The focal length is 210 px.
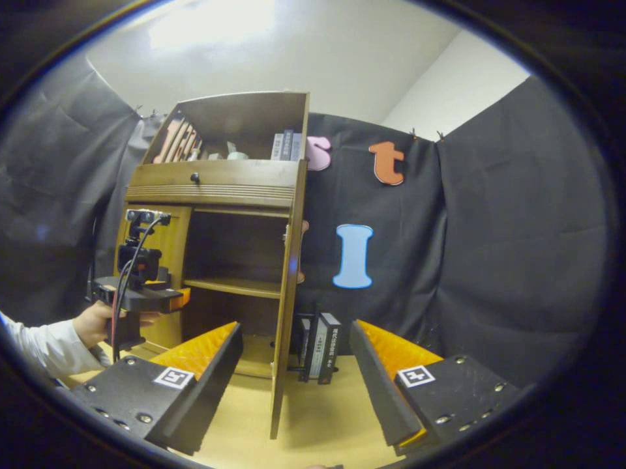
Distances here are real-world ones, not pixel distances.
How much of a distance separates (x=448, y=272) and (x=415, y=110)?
4.902 ft

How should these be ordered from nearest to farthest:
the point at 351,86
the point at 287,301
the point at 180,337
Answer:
the point at 287,301, the point at 180,337, the point at 351,86

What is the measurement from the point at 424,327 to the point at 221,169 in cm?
108.0

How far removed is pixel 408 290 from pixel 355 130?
0.927 metres

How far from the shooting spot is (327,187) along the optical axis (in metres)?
0.919

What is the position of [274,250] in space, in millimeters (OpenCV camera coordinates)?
(-155, 73, 825)

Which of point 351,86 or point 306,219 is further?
point 351,86

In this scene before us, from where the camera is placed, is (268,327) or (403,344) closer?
(403,344)

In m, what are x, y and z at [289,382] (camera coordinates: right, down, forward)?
(-0.066, 0.568, 0.537)

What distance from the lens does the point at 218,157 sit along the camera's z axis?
2.525ft

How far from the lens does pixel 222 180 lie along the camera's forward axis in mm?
480

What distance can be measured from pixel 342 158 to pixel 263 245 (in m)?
0.596

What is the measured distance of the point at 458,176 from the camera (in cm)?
81.6

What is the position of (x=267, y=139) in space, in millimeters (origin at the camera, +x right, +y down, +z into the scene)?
(-210, -518, 885)

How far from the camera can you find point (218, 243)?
800 millimetres

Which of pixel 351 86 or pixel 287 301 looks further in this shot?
pixel 351 86

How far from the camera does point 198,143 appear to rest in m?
0.840

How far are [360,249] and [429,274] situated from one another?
35.6 centimetres

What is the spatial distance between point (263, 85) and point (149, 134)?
129.6 cm

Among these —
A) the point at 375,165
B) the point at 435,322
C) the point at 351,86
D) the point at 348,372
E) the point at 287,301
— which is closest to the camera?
the point at 287,301

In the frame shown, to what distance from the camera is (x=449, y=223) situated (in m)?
0.843

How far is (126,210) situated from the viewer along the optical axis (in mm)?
427

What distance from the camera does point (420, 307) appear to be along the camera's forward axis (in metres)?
0.813
